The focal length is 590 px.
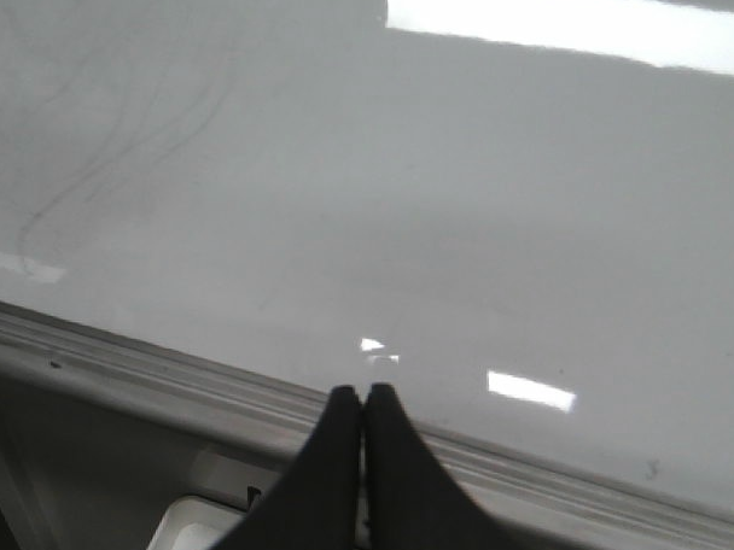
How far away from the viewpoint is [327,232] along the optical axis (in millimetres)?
171

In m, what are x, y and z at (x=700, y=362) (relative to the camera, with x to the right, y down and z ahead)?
(0.087, 0.023, 0.156)

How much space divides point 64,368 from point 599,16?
182 mm

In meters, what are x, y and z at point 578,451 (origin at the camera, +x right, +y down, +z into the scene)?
(0.056, 0.046, 0.157)

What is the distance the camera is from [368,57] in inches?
6.85

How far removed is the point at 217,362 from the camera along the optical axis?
0.170m

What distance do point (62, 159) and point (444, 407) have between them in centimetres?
13.7

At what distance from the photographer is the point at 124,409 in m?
0.169

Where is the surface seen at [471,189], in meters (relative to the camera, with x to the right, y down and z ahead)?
(0.030, -0.024, 0.167)

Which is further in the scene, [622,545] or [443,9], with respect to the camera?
[443,9]

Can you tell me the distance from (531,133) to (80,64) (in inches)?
5.50

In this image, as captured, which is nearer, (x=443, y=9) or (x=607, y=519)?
(x=607, y=519)

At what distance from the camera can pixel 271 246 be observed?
0.567ft

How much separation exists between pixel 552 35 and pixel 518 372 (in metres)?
0.095

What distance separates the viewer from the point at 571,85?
0.545 feet

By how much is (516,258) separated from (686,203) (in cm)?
4.7

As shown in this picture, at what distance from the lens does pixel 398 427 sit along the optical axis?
3.68 inches

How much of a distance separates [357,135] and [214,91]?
4.7 centimetres

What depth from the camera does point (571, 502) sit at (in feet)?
0.497

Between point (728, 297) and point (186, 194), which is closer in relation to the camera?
point (728, 297)

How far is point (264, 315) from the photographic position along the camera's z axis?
0.561 ft
